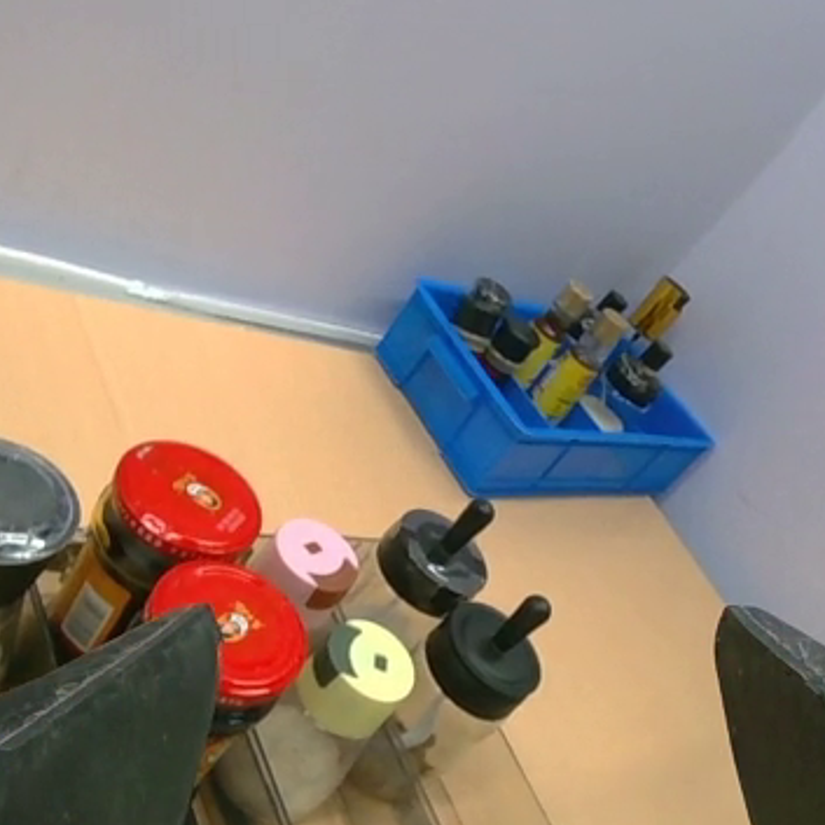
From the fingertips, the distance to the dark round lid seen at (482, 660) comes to 33.1cm.
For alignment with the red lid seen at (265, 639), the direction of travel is left.
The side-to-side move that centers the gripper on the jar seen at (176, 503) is 12.9cm to the left.
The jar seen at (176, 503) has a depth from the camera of 38.1cm.
